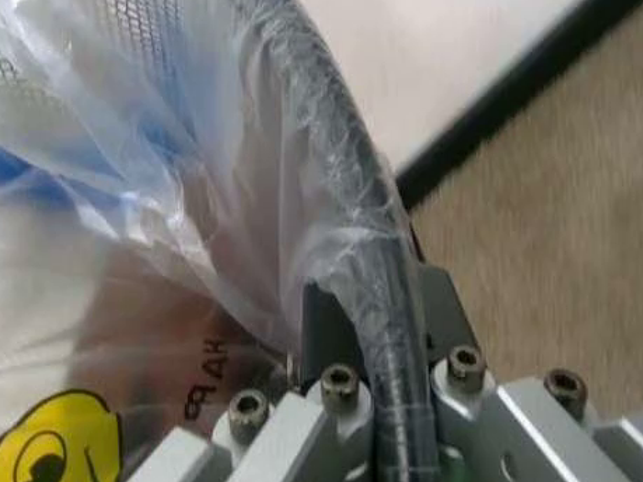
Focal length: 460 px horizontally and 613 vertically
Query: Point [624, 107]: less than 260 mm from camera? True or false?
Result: False.
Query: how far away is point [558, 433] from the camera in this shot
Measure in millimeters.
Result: 70 mm.
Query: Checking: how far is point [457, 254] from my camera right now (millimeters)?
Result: 500 mm.
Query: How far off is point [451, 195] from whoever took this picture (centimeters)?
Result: 53.1 cm.
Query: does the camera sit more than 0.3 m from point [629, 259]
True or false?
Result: True.
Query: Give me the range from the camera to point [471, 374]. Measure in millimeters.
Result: 87 mm.
